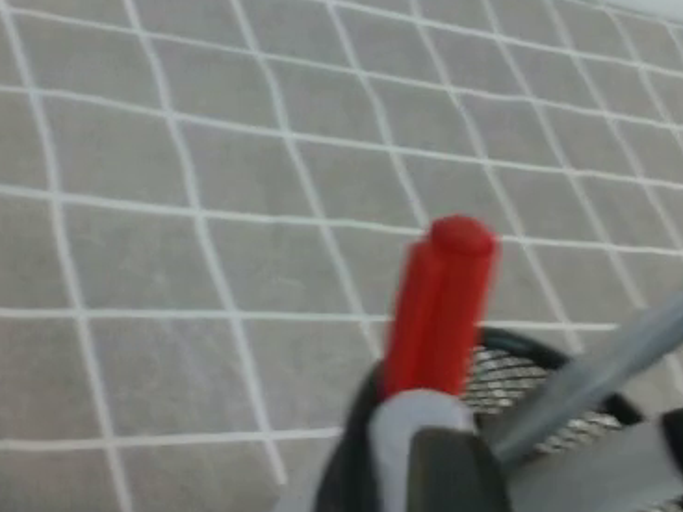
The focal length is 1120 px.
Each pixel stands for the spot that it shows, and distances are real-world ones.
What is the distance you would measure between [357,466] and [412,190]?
0.248 meters

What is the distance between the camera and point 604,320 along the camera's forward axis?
44.6 centimetres

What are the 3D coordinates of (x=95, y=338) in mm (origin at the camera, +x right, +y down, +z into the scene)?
(-69, 23, 311)

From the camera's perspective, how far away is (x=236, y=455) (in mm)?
312

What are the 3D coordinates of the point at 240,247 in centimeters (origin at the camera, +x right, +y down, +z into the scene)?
(-3.3, -0.3, 36.5)

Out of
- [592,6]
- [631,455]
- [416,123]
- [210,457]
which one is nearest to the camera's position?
[631,455]

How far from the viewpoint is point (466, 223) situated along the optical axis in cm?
18.6

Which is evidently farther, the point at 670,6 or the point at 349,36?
the point at 670,6

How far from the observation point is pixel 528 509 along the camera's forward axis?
0.771 ft

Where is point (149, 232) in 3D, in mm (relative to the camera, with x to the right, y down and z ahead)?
(-60, -7, 348)

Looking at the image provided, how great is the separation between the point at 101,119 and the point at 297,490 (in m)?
0.186

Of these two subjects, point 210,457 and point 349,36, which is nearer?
point 210,457

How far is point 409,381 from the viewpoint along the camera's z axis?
7.49 inches

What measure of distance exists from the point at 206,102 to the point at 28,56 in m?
0.065

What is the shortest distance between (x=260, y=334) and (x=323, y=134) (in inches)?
4.25

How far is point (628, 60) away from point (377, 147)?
0.216 meters

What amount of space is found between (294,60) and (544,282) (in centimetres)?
13.1

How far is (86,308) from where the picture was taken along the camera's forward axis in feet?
1.038

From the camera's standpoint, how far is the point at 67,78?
1.219 feet

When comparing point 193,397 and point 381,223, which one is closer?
point 193,397

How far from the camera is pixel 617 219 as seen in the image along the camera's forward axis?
496 mm

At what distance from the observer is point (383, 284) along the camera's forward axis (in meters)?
0.390

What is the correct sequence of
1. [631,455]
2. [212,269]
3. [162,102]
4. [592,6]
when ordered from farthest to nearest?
[592,6]
[162,102]
[212,269]
[631,455]
